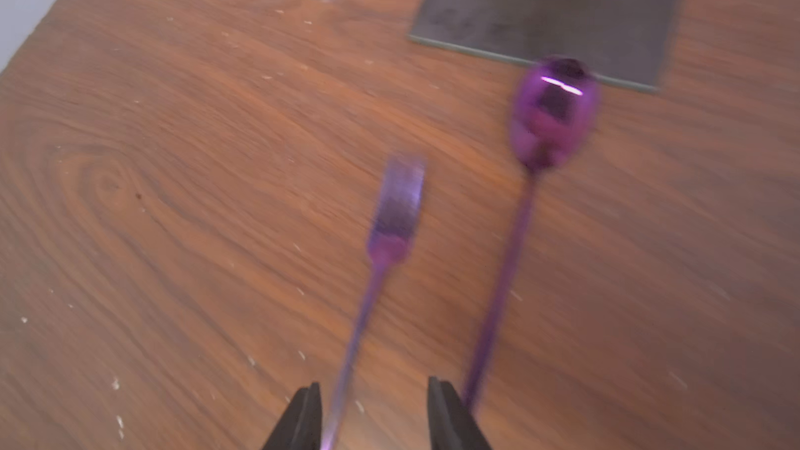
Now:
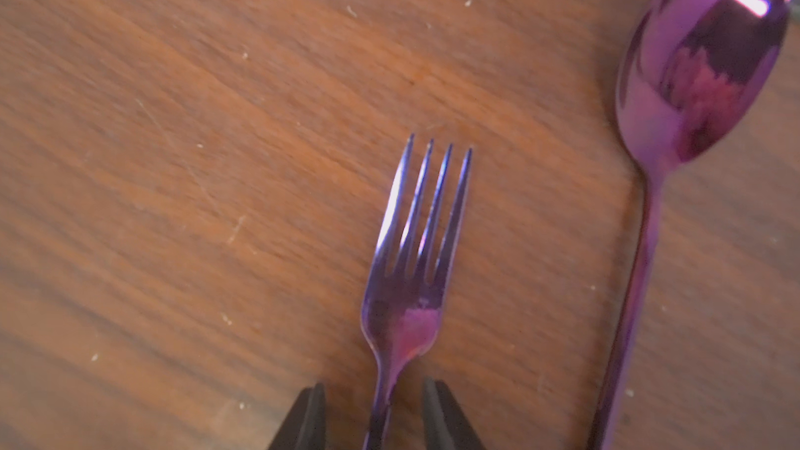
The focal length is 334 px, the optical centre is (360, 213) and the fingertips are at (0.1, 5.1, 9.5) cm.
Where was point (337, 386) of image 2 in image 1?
[351, 284]
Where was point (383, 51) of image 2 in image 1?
[387, 112]
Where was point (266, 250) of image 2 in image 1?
[320, 212]
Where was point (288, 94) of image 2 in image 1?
[337, 135]
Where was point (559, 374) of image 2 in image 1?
[474, 282]
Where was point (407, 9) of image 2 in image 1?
[401, 90]
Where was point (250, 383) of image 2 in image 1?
[306, 280]
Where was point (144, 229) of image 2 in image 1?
[261, 201]
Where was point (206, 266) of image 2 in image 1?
[289, 220]
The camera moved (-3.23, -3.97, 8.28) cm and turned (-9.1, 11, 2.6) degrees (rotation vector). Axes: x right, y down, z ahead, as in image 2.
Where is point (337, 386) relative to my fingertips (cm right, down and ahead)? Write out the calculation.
In image 1: (351, 284)
Lens distortion: small
Without the rotation = (351, 284) rotated by (9.1, -11, -2.6) degrees = (289, 233)
Parallax in y = 233 - 386 = -153 px
Pixels from centre = 233 - 213 = 20 px
Depth = (focal length * move down - pixels from centre * move ahead) / parallax = (334 * (-3.97) - 20 * 8.28) / (-153) = (-1325.98 - 165.6) / (-153) = -1491.58 / (-153) = 9.7 cm
Right of the camera: about -0.7 cm
Down from the camera: about 4.8 cm
From the fingertips = (right, down, depth) - fingertips = (-0.7, 4.8, 9.7) - (0.1, 5.1, 9.5) = (-0.8, -0.3, 0.2) cm
Between the fingers? yes
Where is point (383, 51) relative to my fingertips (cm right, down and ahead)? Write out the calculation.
In image 1: (387, 112)
Lens distortion: small
Without the rotation = (387, 112) rotated by (9.1, -11, -2.6) degrees = (316, 50)
Parallax in x = 316 - 383 = -67 px
Pixels from centre = 316 - 360 = -44 px
Depth = (focal length * move right - pixels from centre * move ahead) / parallax = (334 * (-3.23) - (-44) * 8.28) / (-67) = (-1078.82 - (-364.32)) / (-67) = -714.5 / (-67) = 10.7 cm
Right of the camera: about 0.7 cm
Down from the camera: about -4.8 cm
From the fingertips = (right, down, depth) - fingertips = (0.7, -4.8, 10.7) - (0.1, 5.1, 9.5) = (0.6, -9.9, 1.2) cm
Between the fingers? no
